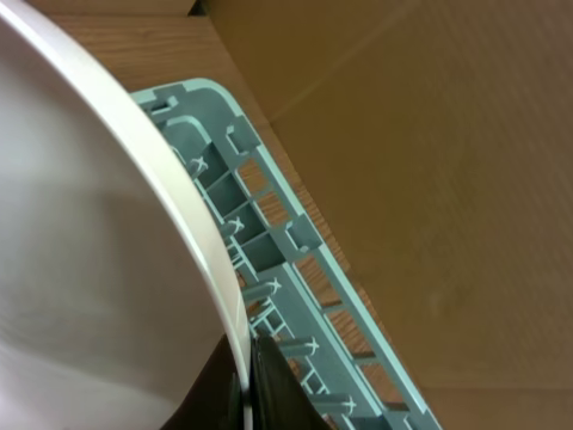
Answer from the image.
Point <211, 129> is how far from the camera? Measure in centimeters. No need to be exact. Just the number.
33
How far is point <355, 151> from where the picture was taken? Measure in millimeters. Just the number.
436
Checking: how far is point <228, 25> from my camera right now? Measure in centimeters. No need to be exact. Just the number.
48
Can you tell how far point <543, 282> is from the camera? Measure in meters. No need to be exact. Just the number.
0.37
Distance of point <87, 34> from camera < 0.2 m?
no
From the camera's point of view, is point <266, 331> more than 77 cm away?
no
